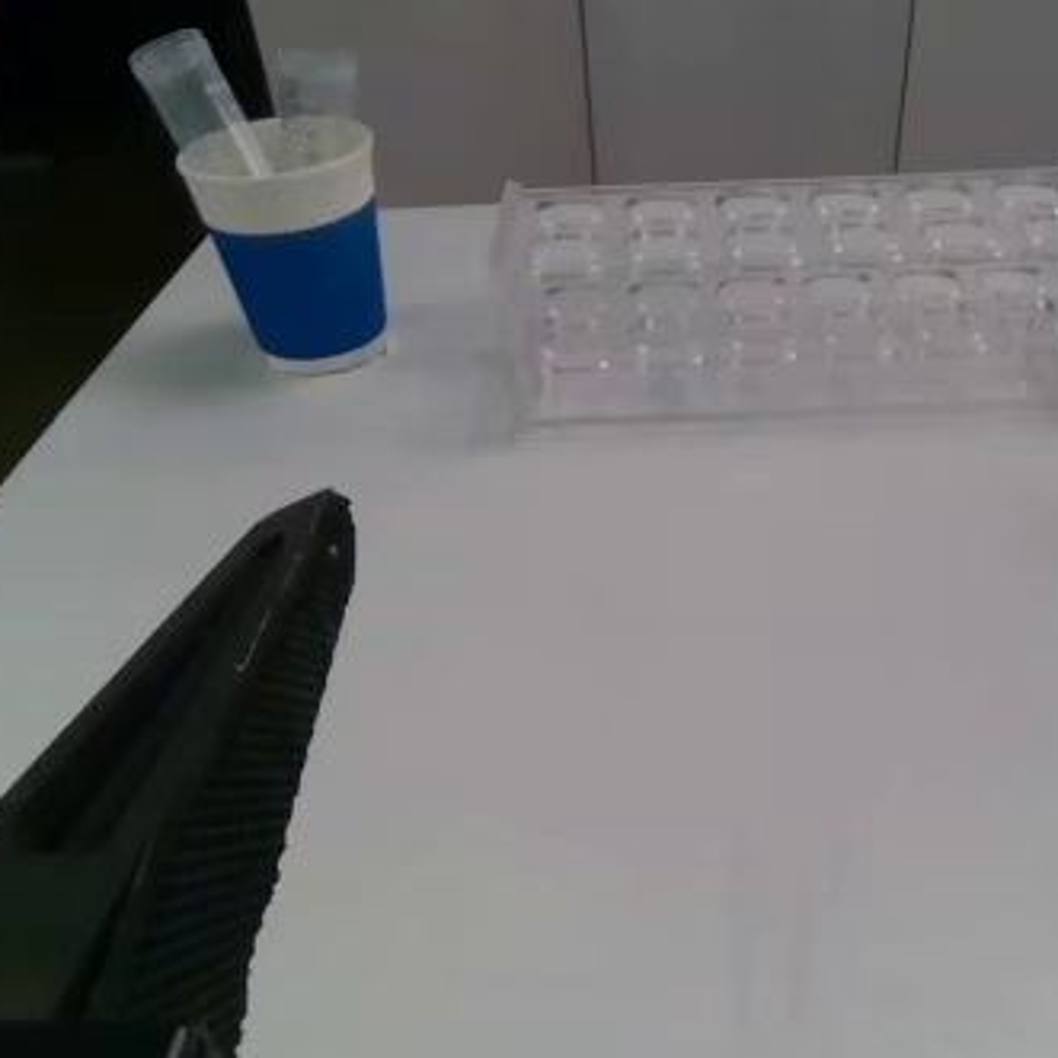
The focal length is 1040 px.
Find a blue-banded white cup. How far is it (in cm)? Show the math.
Pixel: (289, 218)
Edge pixels: (272, 124), (296, 372)
Size in the image = sqrt((296 - 272)^2 + (372 - 124)^2) = 249 px
Real size: about 10.5 cm
Depth = focal length * real size / size in the image = 1040 * 10.5 / 249 = 43.9 cm
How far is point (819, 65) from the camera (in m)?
1.28
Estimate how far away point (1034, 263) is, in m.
0.37
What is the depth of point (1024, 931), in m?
0.25
